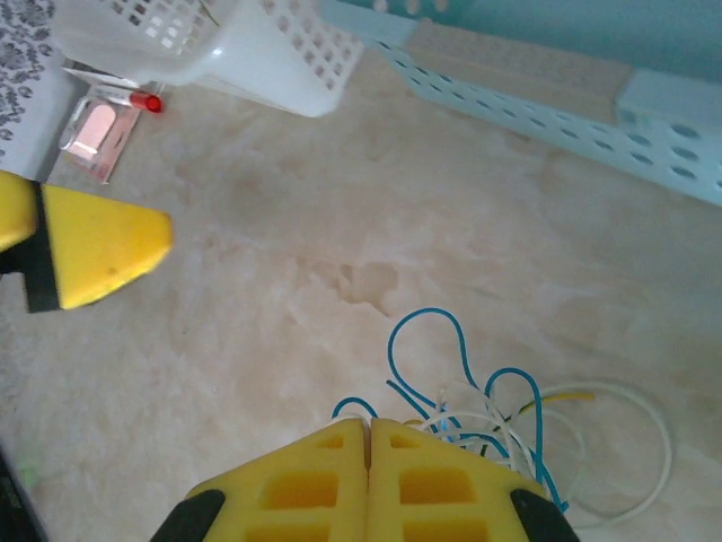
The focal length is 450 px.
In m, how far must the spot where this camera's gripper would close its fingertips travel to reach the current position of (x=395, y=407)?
0.126

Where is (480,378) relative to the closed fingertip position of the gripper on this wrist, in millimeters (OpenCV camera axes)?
(52, 10, 104)

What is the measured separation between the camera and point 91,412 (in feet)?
1.172

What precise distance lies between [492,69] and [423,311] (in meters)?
0.117

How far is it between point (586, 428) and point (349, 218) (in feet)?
0.530

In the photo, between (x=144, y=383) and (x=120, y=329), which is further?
(x=120, y=329)

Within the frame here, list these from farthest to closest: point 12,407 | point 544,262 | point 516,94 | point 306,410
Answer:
1. point 12,407
2. point 306,410
3. point 544,262
4. point 516,94

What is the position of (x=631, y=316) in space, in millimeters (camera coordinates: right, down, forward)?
(105, 16, 172)

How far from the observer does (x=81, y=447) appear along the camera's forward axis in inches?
13.85

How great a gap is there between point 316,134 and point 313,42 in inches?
2.61

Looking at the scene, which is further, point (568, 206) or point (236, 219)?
point (236, 219)

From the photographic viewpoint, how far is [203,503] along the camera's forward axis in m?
0.061

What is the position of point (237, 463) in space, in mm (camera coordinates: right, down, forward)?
(-73, 111, 260)

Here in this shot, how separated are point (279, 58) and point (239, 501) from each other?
22.1 cm

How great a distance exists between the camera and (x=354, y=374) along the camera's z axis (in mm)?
233

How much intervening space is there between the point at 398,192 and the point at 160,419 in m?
0.226

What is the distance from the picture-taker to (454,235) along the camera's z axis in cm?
22.3

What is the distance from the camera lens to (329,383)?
0.786 feet

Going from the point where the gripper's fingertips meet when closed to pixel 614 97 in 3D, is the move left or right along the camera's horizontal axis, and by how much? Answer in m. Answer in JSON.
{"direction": "right", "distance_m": 0.065}

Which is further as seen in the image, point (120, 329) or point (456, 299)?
point (120, 329)

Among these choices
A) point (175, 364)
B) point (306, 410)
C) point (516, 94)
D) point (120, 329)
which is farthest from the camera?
point (120, 329)

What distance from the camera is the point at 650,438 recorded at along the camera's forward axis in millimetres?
158

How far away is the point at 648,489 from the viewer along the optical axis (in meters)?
0.155

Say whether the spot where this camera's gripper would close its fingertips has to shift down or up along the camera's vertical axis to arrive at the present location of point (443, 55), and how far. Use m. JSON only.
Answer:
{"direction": "up", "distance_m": 0.110}

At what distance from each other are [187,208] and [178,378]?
0.137m

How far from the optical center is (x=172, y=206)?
1.224ft

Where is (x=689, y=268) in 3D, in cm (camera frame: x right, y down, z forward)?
(12.4, -0.3, 16.5)
